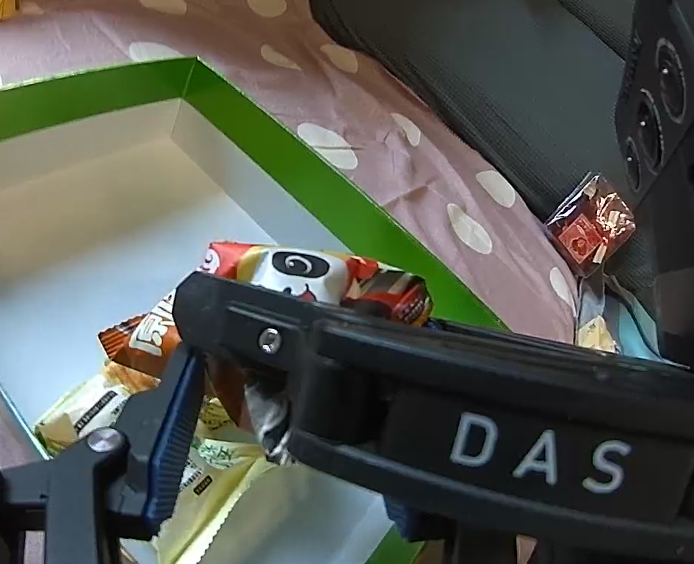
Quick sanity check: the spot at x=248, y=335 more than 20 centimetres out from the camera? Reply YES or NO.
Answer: NO
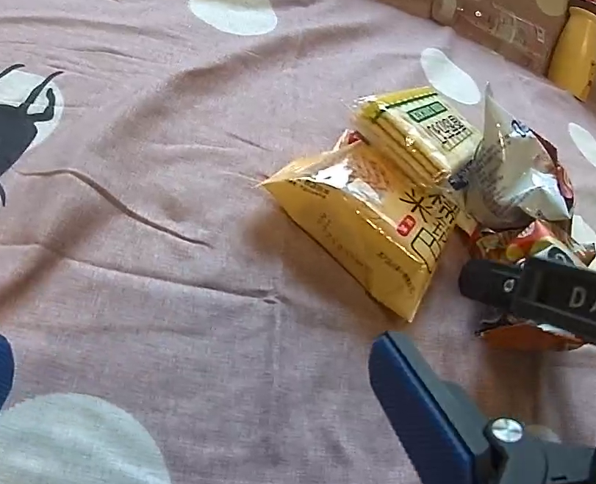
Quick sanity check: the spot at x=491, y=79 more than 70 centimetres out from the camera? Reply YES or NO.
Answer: NO
